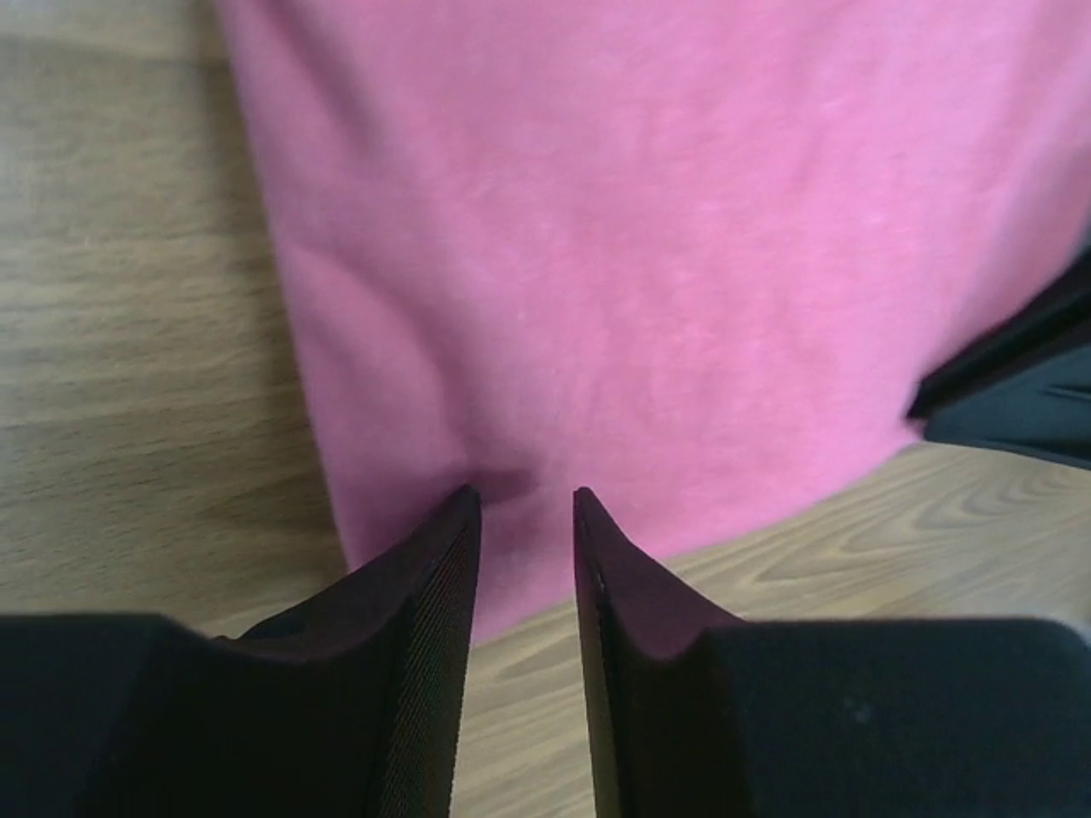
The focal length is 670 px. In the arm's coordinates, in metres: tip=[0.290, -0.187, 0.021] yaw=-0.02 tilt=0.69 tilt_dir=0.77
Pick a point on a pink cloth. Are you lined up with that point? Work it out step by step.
Pink cloth: at (650, 251)
Spot straight below the gripper: (515, 483)
Error right in the image ≈ 0.034 m
Error up in the image ≈ 0.050 m
Image right, in the arm's axes = (cos(yaw), sin(yaw)) = (cos(-0.02), sin(-0.02)) = (1.000, -0.020)
Image up, in the arm's axes = (-sin(yaw), cos(yaw)) = (0.020, 1.000)
Move = error right × image right + error up × image up = 0.034 × (1.000, -0.020) + 0.050 × (0.020, 1.000) = (0.035, 0.049) m
Target = tip + move = (0.290, -0.187) + (0.035, 0.049) = (0.325, -0.138) m
Length of the move = √(0.035² + 0.049²) = 0.060 m
Lined up (within 0.02 m)? 0.060 ≥ 0.02, so no
